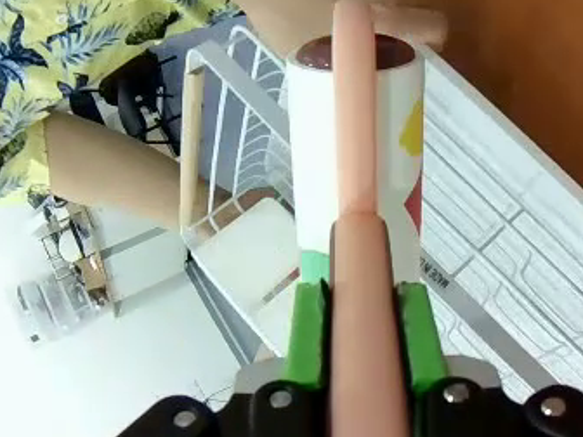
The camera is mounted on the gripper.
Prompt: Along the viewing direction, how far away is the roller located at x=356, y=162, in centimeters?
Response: Roughly 17cm

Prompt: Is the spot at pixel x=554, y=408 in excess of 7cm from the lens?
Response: Yes

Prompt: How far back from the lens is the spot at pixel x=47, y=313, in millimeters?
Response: Roughly 4614mm

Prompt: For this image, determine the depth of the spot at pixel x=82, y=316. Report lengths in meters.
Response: Roughly 4.68m

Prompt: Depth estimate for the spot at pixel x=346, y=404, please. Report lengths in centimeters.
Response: Roughly 12cm

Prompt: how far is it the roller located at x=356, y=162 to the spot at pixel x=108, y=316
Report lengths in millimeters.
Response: Roughly 4892mm

